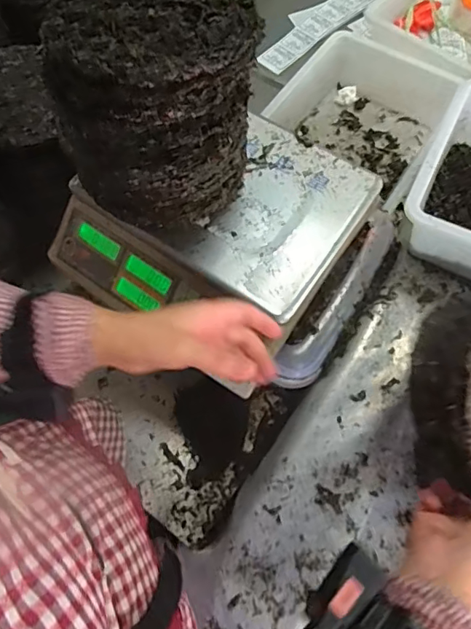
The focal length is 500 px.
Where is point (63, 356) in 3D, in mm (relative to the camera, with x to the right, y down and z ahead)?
(-139, 32, 405)

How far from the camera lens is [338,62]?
0.95 metres

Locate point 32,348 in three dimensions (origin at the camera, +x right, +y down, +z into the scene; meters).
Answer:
(-0.165, 0.025, 0.405)

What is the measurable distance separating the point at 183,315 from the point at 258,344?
8.8 cm

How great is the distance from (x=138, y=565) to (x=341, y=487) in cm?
24.2

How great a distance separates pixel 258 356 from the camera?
0.48 metres

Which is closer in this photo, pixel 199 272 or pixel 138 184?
pixel 138 184

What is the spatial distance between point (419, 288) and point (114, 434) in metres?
0.46

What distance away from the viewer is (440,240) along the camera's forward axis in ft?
1.99

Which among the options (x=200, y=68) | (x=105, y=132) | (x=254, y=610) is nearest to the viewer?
(x=200, y=68)

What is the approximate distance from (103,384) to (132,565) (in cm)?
35.9

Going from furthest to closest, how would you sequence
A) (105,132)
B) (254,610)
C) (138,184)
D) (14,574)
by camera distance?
(254,610) → (138,184) → (105,132) → (14,574)

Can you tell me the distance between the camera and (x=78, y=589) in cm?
30.6

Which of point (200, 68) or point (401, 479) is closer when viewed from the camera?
point (200, 68)

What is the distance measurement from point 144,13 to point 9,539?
0.43m

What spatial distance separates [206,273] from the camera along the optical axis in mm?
566

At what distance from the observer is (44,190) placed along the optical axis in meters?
0.71

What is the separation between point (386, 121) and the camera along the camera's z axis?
95.9 cm

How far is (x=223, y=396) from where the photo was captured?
0.77 m

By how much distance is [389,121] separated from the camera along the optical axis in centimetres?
96.1

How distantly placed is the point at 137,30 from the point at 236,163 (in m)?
0.18

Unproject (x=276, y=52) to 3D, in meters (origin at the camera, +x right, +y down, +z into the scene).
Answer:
(0.089, -0.569, 1.030)

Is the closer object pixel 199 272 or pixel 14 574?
pixel 14 574
